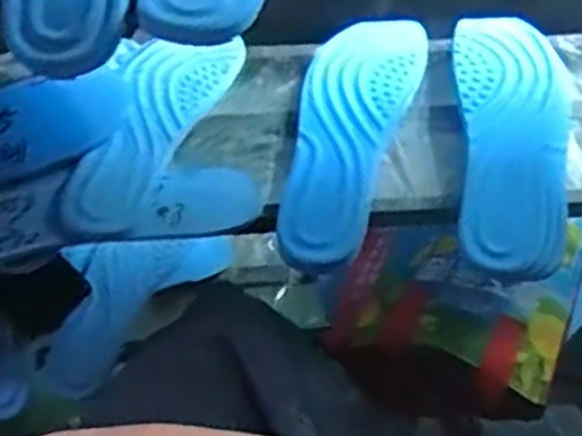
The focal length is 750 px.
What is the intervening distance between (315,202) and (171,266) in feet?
0.872

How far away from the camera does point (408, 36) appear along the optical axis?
669mm

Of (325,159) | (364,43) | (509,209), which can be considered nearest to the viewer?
(509,209)

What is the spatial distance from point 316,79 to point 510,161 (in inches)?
7.12

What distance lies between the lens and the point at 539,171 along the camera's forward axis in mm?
552

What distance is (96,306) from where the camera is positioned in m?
0.809

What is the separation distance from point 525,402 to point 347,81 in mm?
303

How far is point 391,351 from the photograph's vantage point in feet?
2.160

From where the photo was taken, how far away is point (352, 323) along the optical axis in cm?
68.2

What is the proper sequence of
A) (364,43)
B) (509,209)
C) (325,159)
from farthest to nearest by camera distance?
(364,43) > (325,159) > (509,209)

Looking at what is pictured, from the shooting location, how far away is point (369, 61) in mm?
653

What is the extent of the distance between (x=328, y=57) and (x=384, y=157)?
0.117m

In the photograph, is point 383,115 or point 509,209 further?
point 383,115

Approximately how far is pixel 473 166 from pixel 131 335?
0.429 metres

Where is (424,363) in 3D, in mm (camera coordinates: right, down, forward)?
(118, 128, 642)

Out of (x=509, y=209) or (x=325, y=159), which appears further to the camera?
(x=325, y=159)

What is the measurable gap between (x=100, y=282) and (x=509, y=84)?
445 mm

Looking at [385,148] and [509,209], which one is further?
[385,148]

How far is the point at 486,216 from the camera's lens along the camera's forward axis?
0.539m

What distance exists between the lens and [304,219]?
57.4cm

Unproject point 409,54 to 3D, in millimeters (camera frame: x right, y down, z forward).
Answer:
(104, -139, 661)

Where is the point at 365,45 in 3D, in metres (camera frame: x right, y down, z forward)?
(0.067, -0.146, 0.666)

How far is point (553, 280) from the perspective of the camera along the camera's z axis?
64.0 cm
